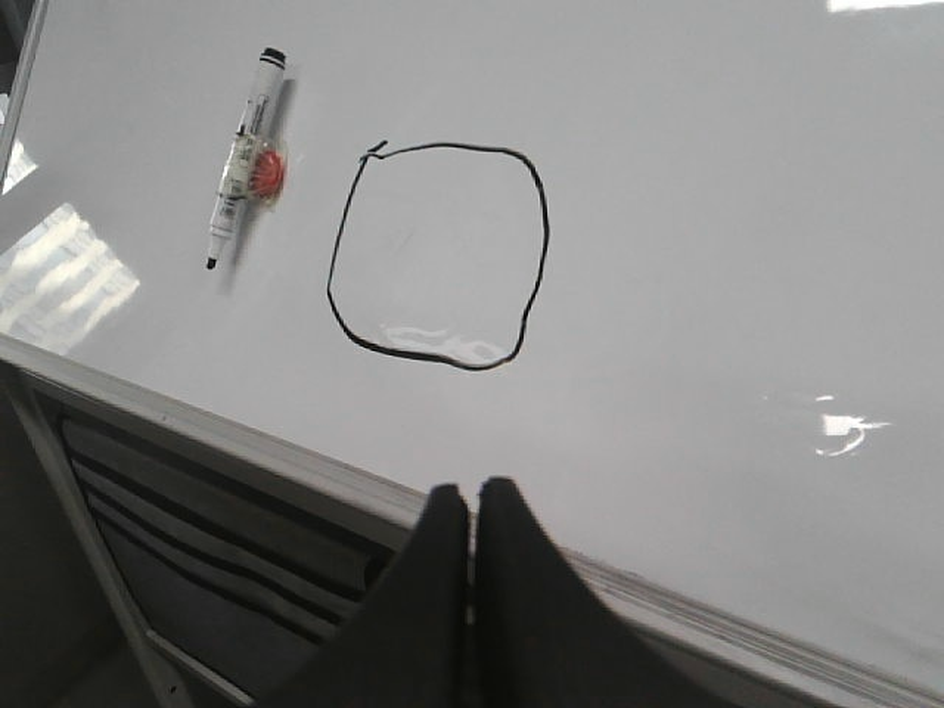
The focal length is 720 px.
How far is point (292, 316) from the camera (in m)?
0.435
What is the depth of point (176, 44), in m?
0.523
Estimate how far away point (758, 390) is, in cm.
29.6
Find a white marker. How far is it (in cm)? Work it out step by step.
Location: (260, 106)
Edge pixels: (210, 269), (276, 50)
Span in pixels = √((276 - 210)² + (269 - 50)²) = 229 px
Actual span ≈ 14.0 cm
Distance = focal length · actual span / span in pixels = 720 · 14.0 / 229 = 44.0 cm
